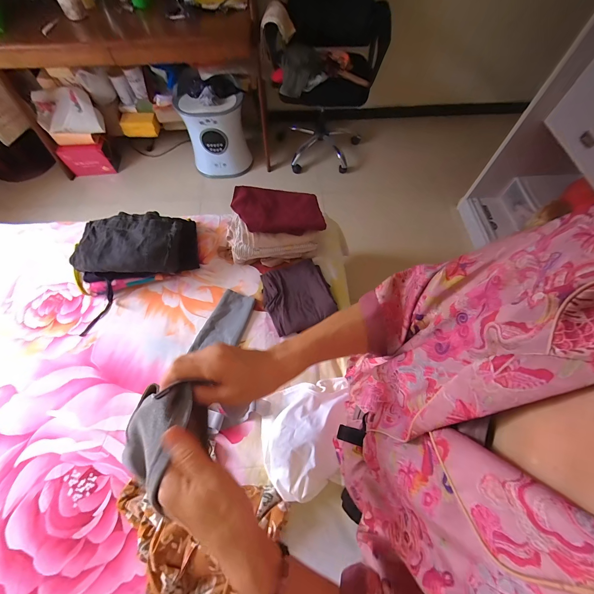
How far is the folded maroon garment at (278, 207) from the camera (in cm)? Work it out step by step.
Endpoints: (230, 206), (323, 216)
Real size: about 28.9 cm
Size in the image = sqrt((323 - 230)^2 + (216 - 206)^2) = 94 px
Focal length: about 270 px
Distance = focal length * real size / size in the image = 270 * 28.9 / 94 = 83.0 cm
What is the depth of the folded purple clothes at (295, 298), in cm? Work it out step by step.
Endpoints: (280, 266), (311, 326)
Real size: about 21.4 cm
Size in the image = sqrt((311 - 280)^2 + (326 - 266)^2) = 68 px
Distance = focal length * real size / size in the image = 270 * 21.4 / 68 = 85.0 cm
